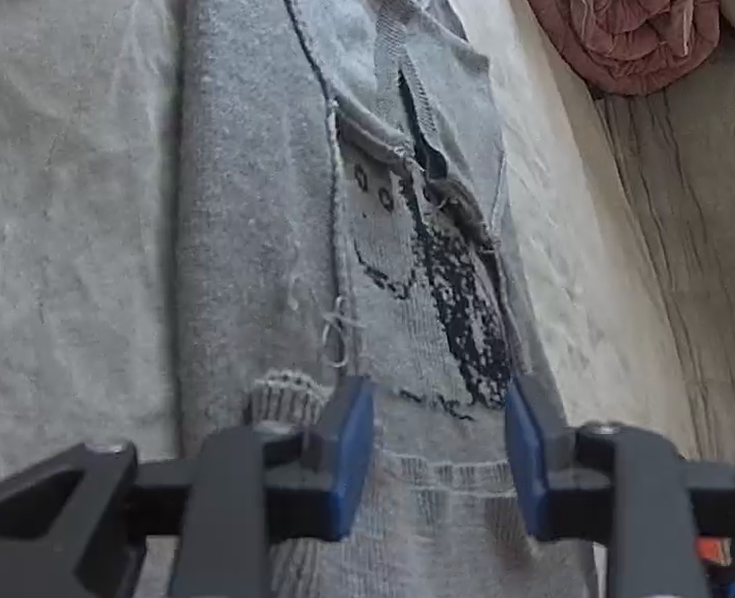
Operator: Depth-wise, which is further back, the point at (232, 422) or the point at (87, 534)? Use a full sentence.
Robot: From the camera's viewpoint, the farther of the point at (232, 422) and the point at (87, 534) is the point at (232, 422).
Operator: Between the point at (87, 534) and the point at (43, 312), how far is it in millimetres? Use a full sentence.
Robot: The actual distance between the point at (43, 312) and the point at (87, 534) is close to 80 millimeters.
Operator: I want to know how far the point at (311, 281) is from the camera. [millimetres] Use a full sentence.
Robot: The point at (311, 281) lies at roughly 234 millimeters from the camera.
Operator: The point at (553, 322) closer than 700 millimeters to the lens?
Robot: Yes
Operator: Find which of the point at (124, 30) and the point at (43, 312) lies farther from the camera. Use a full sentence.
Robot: Between the point at (124, 30) and the point at (43, 312), the object deeper in the scene is the point at (124, 30).
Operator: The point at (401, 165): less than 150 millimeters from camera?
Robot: No
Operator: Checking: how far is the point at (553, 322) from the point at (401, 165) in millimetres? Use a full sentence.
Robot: From the point at (553, 322) to the point at (401, 165) it is 259 millimeters.
